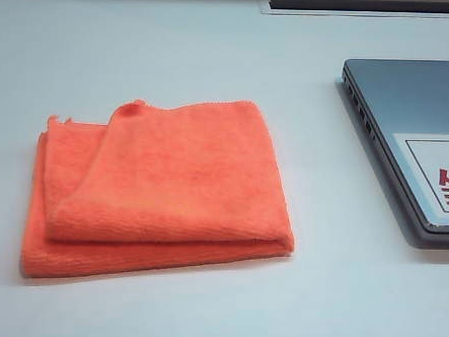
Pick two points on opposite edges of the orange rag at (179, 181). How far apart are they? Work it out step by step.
Real span ≈ 16.3 cm
Opposite edges: (31, 195), (278, 172)
Span in the image = √((278 − 31)² + (195 − 172)²) = 248 px
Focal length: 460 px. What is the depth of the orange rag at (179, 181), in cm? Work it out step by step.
Distance from the camera = focal length × real span ÷ span in the image = 460 × 16.3 ÷ 248 = 30.2 cm
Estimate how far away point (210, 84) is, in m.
0.44
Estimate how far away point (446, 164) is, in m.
0.32
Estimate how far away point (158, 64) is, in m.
0.47
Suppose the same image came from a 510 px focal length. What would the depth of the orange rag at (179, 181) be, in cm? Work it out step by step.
Distance from the camera = focal length × real span ÷ span in the image = 510 × 16.3 ÷ 248 = 33.5 cm
